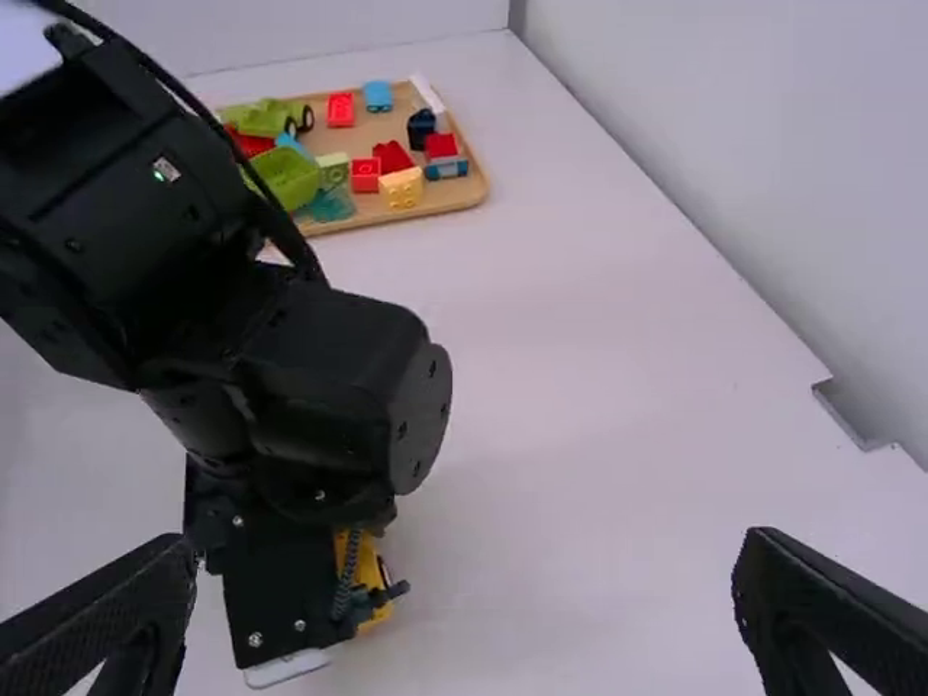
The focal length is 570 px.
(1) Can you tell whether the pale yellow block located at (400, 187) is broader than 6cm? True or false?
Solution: False.
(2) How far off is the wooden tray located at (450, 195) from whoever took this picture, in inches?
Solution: 24.2
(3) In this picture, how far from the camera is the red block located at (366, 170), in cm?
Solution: 60.3
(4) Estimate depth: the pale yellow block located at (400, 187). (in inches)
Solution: 22.6
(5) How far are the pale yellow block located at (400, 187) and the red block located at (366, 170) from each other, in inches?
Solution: 2.2
